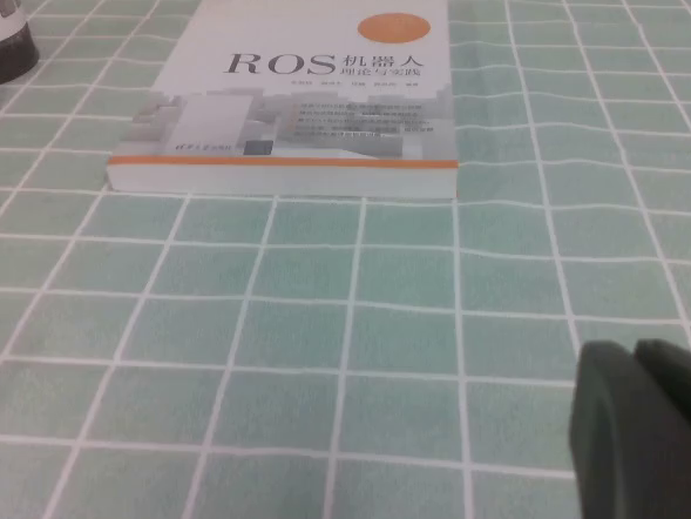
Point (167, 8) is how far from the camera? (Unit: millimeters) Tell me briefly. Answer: I'd estimate 594 millimetres.
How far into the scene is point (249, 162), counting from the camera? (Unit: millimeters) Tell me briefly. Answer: It's roughly 380 millimetres from the lens.
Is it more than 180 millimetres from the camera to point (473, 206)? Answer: yes
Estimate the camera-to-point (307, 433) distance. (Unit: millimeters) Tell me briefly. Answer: I'd say 267 millimetres.
